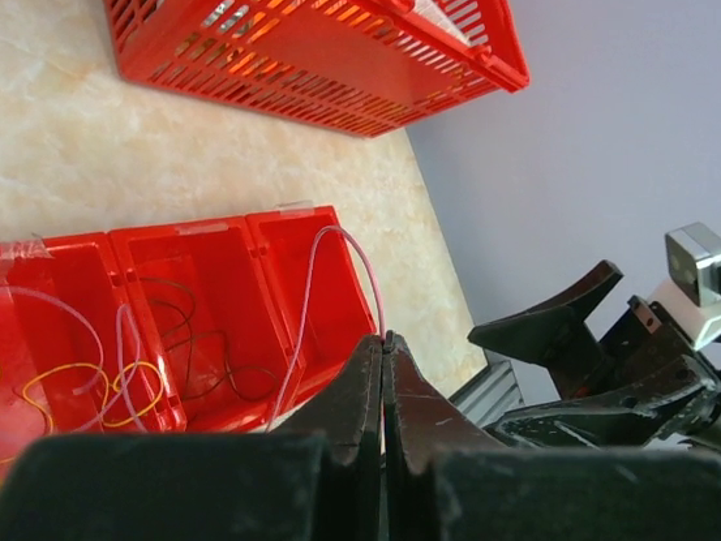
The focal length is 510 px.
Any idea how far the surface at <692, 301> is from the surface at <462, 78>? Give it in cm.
The distance is about 37.1 cm.
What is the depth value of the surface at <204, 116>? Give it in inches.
I'd say 21.4 in.
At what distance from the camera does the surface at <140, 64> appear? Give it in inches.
I'd say 18.0 in.
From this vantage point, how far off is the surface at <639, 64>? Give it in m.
Depth: 0.706 m.
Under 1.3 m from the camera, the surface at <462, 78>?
Yes.
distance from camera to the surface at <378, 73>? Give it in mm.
I'd say 542 mm.
